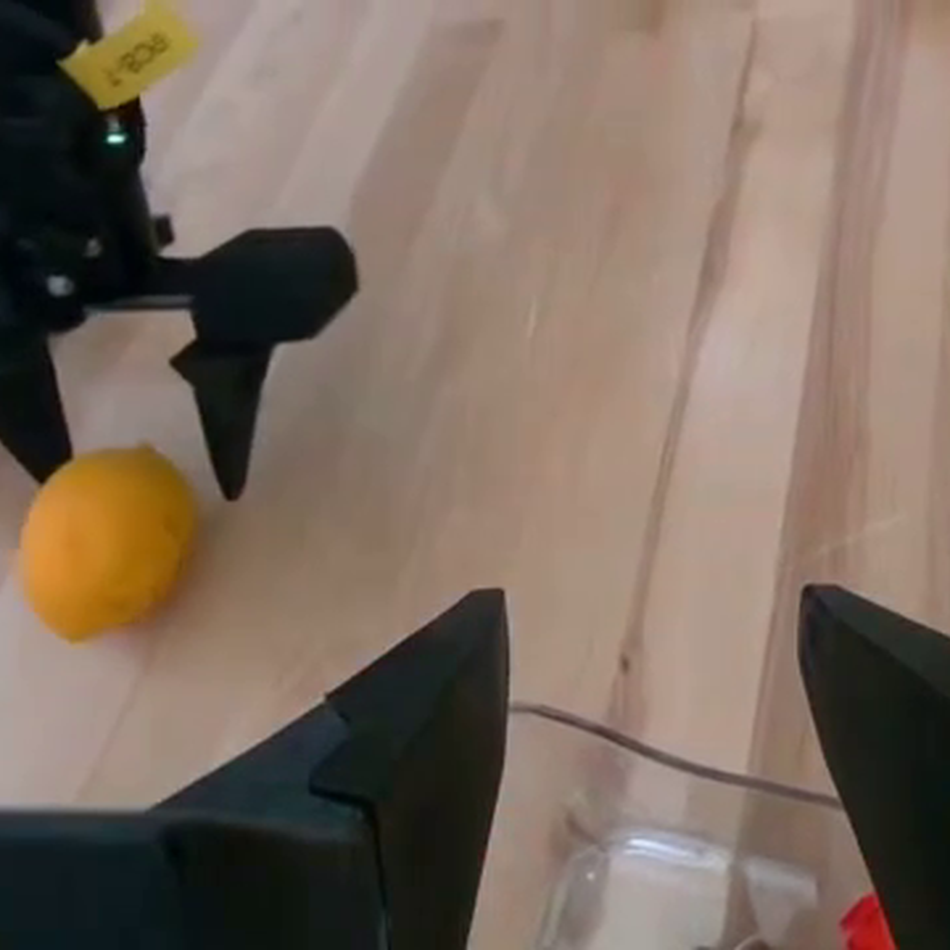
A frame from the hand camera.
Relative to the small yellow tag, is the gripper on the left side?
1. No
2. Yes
1
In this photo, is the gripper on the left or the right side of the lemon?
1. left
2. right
2
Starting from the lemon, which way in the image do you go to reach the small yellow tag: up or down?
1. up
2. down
1
